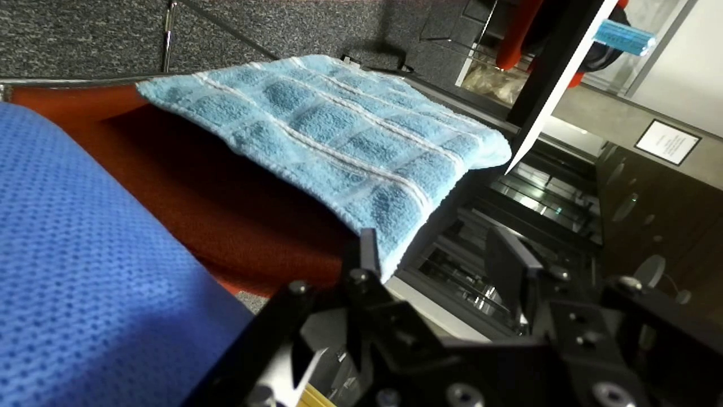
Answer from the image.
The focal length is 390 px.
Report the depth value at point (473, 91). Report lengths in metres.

2.815 m

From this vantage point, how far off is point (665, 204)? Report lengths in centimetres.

514.3 cm

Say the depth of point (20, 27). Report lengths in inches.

25.2 in

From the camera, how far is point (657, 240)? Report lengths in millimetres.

4969 mm

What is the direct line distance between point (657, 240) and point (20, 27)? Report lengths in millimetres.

6237 mm

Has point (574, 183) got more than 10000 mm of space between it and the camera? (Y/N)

N

